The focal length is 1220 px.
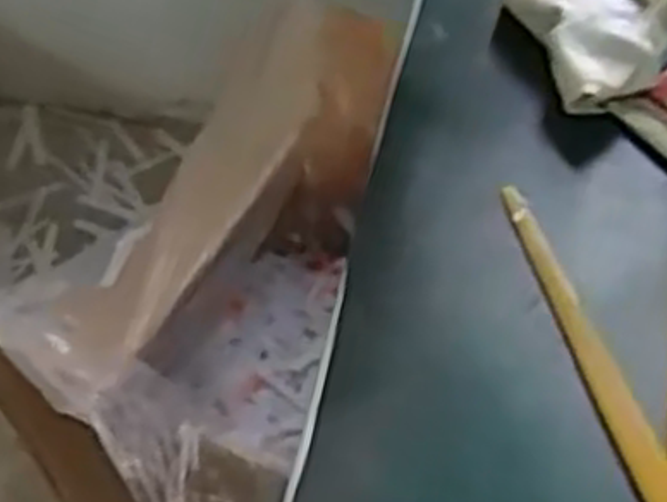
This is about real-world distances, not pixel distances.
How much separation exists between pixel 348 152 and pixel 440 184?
60.1cm

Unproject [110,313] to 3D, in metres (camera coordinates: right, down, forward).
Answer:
(-0.184, 0.052, 1.026)

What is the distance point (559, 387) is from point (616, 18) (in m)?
0.19

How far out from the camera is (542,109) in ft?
1.98

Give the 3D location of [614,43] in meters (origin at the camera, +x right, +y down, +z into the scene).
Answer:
(0.131, -0.097, 0.568)

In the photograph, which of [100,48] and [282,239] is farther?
[100,48]

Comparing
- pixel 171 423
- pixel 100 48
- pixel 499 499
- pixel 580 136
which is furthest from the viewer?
pixel 100 48

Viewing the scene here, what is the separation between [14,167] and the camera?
5.153 ft

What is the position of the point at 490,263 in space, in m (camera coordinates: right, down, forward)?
(0.070, 0.006, 0.543)

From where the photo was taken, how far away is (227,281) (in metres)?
1.22

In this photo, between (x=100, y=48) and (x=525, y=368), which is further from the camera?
(x=100, y=48)

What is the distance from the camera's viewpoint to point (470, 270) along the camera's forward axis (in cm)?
53.7

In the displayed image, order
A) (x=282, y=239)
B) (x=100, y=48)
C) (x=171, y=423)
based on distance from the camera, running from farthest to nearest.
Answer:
(x=100, y=48) → (x=282, y=239) → (x=171, y=423)

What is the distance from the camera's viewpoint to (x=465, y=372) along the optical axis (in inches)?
19.87

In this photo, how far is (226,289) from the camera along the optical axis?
1188 mm

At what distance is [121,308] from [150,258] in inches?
2.54

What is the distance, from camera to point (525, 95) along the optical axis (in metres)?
0.61

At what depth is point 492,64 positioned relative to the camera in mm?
620

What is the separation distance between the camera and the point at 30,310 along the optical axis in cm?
95.6

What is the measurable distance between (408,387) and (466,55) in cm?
19.9

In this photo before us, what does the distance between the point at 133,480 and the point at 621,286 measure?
14.83 inches

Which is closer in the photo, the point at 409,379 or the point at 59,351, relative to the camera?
the point at 409,379

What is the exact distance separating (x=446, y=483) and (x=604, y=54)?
220mm
